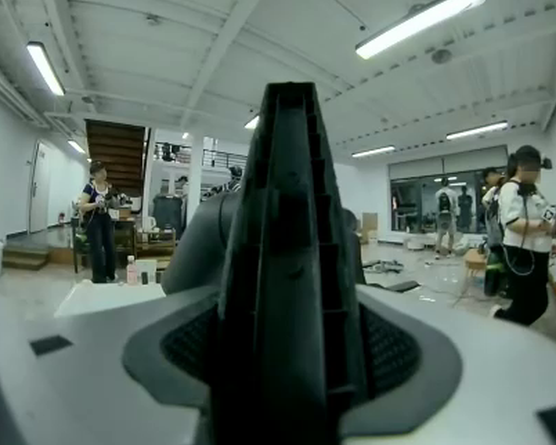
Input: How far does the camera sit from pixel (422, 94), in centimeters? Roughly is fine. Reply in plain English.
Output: Pixel (422, 94) sits 235 cm from the camera.
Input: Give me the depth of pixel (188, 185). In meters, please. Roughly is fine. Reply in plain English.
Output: From where the picture was taken, pixel (188, 185) is about 3.87 m away.
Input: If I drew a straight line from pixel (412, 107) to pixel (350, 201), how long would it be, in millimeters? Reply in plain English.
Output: A string stretched from pixel (412, 107) to pixel (350, 201) would measure 2994 mm.
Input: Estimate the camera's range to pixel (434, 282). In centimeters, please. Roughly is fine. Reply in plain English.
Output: Measured from the camera, pixel (434, 282) is 261 cm away.
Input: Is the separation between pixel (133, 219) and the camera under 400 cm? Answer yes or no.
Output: Yes
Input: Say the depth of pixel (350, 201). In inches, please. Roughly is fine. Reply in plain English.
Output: The distance from the camera to pixel (350, 201) is 214 in.
